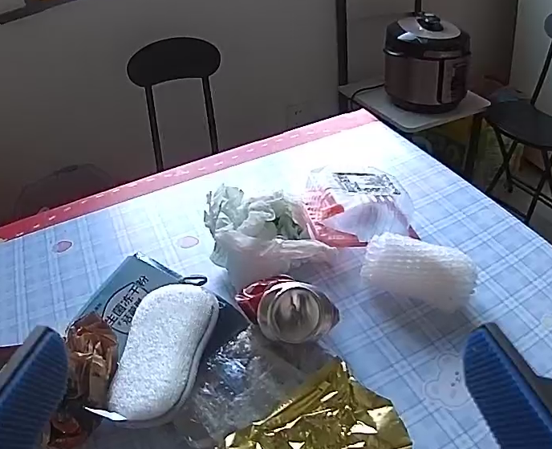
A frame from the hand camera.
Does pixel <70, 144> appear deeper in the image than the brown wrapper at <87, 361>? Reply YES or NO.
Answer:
YES.
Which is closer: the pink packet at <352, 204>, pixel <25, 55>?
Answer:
pink packet at <352, 204>
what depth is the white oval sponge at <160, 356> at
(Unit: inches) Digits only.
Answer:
16.6
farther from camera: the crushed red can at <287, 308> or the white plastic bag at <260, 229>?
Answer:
white plastic bag
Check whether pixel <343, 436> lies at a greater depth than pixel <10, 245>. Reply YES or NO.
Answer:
NO.
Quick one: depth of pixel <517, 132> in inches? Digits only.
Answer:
54.2
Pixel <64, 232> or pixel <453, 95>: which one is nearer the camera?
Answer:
pixel <64, 232>
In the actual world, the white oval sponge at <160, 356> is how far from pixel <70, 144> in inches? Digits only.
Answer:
44.9
